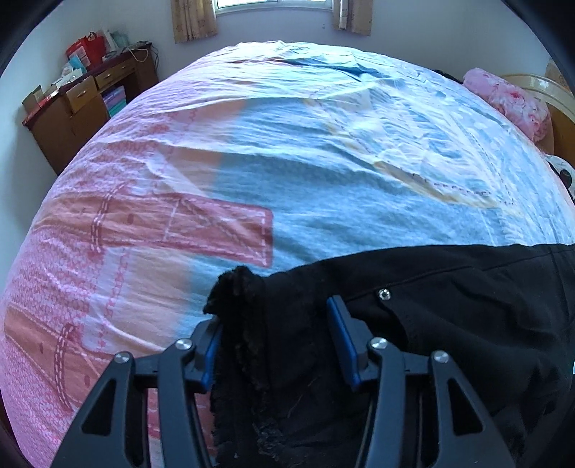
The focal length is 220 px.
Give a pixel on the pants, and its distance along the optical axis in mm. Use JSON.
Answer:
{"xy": [449, 324], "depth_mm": 79}

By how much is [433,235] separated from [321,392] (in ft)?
0.441

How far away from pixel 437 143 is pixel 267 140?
0.714 ft

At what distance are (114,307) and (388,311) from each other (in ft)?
0.482

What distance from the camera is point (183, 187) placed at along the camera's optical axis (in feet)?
0.469

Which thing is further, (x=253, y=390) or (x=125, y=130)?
(x=125, y=130)

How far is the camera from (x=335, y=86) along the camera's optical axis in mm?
273

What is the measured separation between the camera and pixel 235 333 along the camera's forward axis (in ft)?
0.270

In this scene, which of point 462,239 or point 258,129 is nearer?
point 462,239

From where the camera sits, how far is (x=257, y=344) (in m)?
0.079

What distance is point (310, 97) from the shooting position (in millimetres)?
233

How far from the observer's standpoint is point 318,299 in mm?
98

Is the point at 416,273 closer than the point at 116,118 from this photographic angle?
Yes

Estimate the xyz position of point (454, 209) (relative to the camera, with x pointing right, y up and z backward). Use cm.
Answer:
(15.6, 3.4, -15.1)

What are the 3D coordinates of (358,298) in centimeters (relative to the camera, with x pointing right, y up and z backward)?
(3.6, -2.4, -9.7)

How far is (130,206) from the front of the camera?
5.12 inches

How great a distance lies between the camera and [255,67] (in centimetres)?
31.6

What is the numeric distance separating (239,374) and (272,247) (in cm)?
7.3
